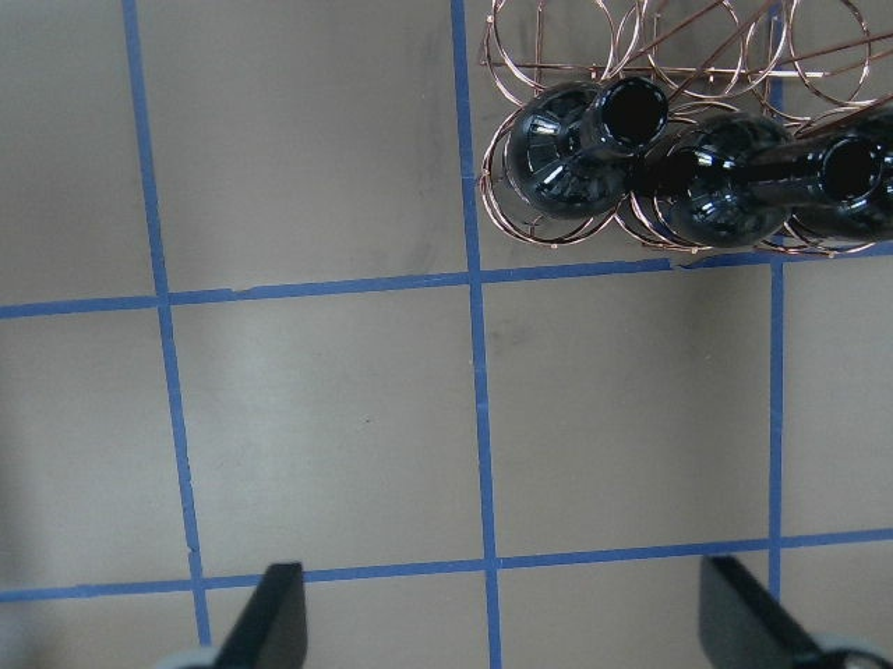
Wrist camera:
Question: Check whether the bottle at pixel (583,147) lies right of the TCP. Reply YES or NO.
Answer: YES

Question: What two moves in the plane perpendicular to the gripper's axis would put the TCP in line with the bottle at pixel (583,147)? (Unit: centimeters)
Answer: right by 4.8 centimeters and up by 12.6 centimeters

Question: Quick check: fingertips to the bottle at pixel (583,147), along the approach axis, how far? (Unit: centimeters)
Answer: 14.4 centimeters

